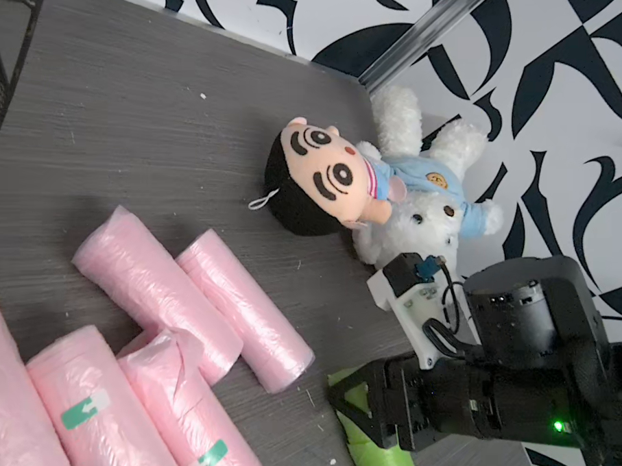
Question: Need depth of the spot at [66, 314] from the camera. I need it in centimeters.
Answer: About 30.6 cm.

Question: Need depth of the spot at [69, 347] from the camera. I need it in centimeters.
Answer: About 25.1 cm.

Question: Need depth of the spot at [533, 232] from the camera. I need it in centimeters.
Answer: About 74.6 cm.

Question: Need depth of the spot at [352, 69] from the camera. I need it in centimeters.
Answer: About 87.8 cm.

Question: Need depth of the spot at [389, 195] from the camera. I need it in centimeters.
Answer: About 57.6 cm.

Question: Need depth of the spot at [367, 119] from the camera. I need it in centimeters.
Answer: About 81.1 cm.

